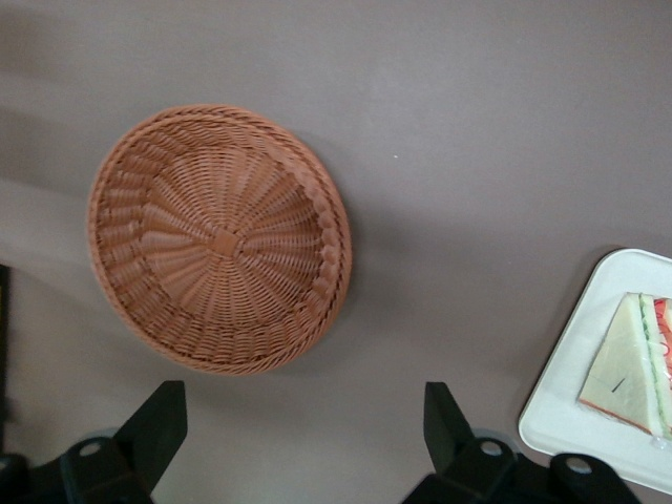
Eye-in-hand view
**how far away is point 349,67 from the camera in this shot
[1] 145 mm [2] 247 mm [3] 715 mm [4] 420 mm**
[4] 420 mm

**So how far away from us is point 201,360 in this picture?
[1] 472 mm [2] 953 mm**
[1] 472 mm

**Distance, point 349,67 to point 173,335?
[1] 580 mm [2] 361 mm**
[2] 361 mm

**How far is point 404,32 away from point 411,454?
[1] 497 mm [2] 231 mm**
[1] 497 mm

